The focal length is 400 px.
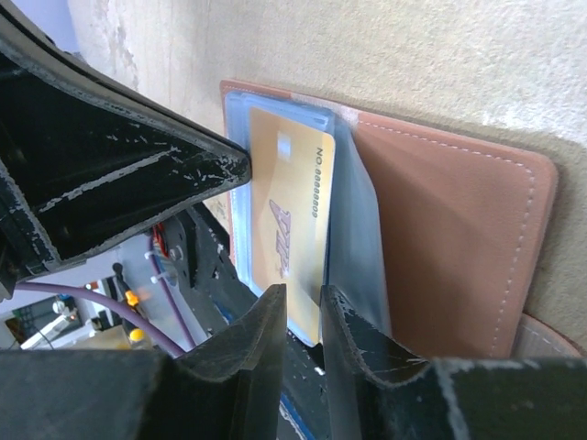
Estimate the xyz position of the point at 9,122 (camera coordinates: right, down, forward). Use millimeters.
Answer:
(-83, -29, 119)

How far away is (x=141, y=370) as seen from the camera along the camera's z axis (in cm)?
3.2

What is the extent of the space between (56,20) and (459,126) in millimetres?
580

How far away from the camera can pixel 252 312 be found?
0.108 metres

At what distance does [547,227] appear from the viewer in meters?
0.088

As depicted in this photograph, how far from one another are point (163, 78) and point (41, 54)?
0.168 metres

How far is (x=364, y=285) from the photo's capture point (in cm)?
13.4

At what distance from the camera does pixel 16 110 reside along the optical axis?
118mm

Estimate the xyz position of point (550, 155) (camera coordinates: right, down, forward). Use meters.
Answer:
(0.055, -0.014, 0.083)

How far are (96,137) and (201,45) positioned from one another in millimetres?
101

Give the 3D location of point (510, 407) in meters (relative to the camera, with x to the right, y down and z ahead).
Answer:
(0.017, 0.014, 0.030)

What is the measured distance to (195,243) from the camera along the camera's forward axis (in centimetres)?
30.9

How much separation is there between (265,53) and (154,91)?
0.169m

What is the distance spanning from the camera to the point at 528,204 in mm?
90

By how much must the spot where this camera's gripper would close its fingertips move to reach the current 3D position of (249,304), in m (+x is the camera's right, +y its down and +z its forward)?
(-0.031, 0.027, 0.111)

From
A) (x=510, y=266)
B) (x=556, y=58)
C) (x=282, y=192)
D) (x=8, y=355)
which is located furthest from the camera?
(x=282, y=192)

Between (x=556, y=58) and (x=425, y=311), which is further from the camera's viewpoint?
(x=425, y=311)

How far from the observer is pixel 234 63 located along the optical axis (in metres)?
0.187

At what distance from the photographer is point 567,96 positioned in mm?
77

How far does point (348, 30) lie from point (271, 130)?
0.153 feet

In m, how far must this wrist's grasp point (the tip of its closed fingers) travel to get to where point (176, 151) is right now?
0.071

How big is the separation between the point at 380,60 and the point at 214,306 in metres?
0.247

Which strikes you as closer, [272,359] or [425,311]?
[272,359]

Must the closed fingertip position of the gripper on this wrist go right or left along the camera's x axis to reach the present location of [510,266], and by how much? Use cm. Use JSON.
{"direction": "right", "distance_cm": 5.1}

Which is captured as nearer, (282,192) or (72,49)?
(282,192)

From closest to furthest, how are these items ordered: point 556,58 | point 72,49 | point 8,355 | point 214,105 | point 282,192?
point 8,355 → point 556,58 → point 282,192 → point 214,105 → point 72,49

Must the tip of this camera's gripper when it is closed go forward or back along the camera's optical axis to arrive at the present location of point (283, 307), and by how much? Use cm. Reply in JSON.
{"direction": "back", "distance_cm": 2.6}
